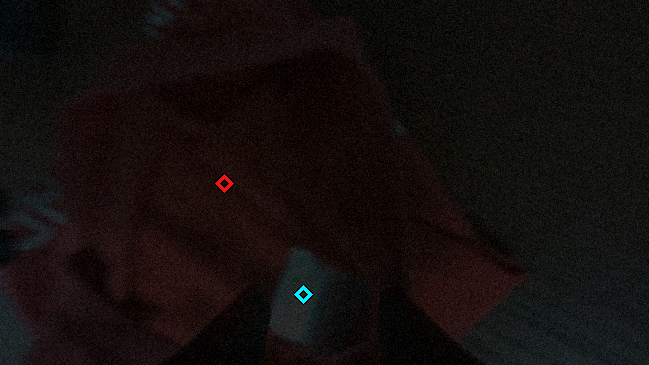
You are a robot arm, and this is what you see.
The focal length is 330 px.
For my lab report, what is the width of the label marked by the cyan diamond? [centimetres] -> Around 3.6 cm, I'd say.
